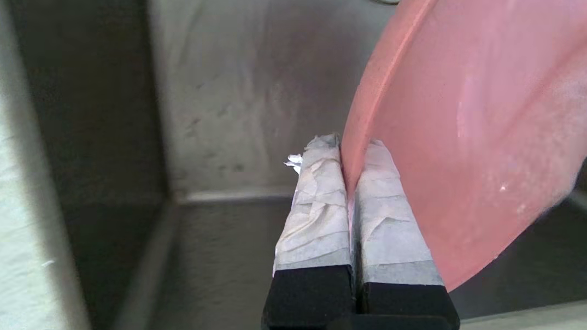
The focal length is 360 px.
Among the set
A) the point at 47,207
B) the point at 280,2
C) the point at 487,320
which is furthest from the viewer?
the point at 280,2

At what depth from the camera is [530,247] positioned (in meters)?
0.33

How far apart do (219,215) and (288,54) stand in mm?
181

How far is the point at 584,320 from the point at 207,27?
0.42m

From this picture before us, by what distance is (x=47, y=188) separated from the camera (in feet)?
0.53

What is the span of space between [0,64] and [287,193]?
30.8 centimetres

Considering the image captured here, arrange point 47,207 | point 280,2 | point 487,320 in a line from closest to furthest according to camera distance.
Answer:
point 47,207, point 487,320, point 280,2

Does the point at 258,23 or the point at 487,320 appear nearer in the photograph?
the point at 487,320

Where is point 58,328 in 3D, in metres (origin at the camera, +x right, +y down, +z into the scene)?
(-0.119, 0.083, 0.183)

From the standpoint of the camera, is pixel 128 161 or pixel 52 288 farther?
pixel 128 161

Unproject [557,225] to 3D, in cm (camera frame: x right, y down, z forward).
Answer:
(28.0, 6.4, 36.3)

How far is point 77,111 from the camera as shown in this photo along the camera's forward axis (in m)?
0.19

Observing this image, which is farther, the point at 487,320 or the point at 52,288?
the point at 487,320

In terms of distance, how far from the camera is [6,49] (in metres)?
0.13

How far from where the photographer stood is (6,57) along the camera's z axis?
0.13 metres

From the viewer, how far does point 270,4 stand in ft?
1.14

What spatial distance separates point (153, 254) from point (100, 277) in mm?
90

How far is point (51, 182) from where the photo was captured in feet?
0.54

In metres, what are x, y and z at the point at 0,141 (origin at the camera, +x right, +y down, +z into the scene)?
(-0.119, -0.009, 0.149)

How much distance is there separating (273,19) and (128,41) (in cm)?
13.9

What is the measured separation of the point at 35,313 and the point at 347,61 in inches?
13.03

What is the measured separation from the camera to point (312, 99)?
0.39 meters

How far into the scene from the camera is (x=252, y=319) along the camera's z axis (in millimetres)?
251
